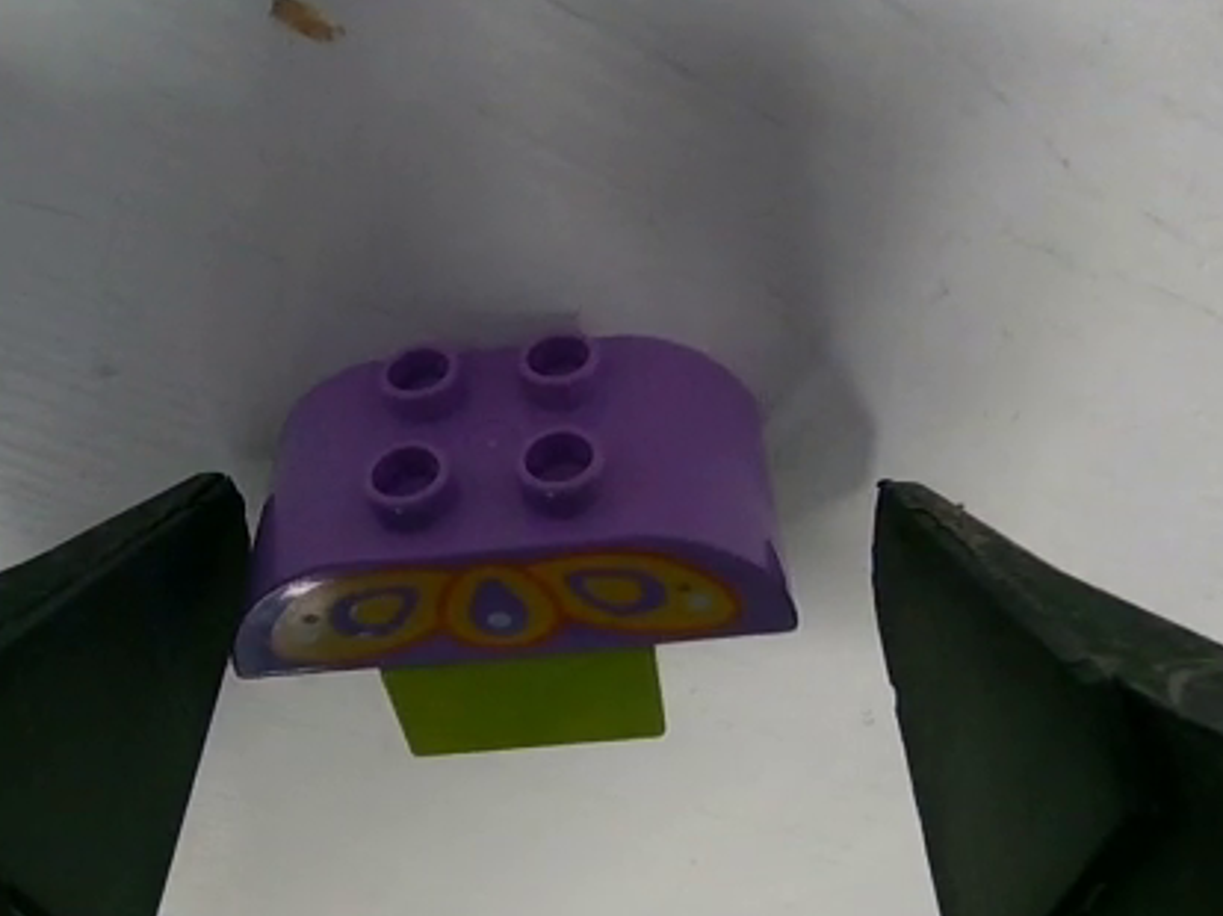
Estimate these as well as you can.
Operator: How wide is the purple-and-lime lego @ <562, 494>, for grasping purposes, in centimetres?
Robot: 3.6 cm
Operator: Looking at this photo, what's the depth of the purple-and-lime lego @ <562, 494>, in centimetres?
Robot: 11.7 cm
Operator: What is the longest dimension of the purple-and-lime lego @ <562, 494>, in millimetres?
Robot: 57 mm
